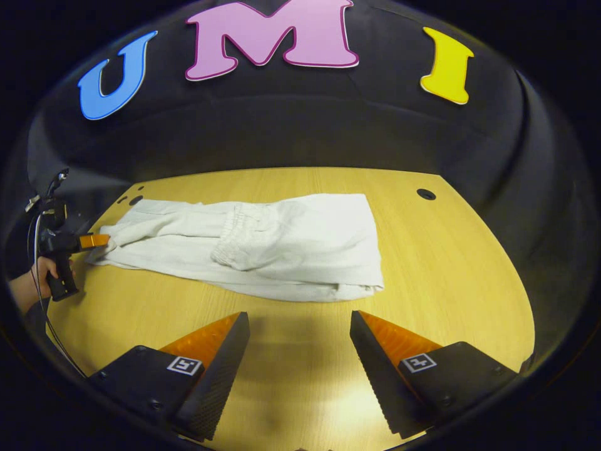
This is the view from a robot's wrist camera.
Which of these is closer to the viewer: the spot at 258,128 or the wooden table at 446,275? wooden table at 446,275
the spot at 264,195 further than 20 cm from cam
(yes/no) Yes.
